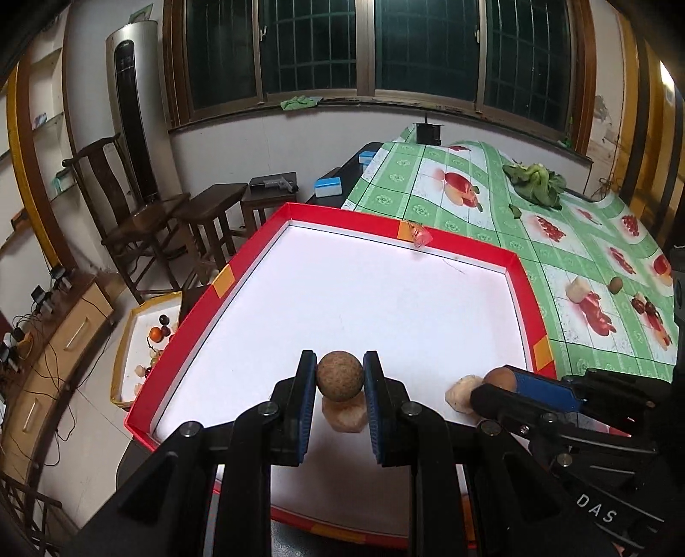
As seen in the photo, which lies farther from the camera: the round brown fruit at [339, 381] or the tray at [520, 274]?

tray

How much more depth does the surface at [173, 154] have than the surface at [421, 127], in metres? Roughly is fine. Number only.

0.94

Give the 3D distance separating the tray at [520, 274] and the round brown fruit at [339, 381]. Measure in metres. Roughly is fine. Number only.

0.21

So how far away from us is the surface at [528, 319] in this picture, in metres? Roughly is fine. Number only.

0.18

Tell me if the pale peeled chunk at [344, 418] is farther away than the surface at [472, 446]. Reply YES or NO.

YES

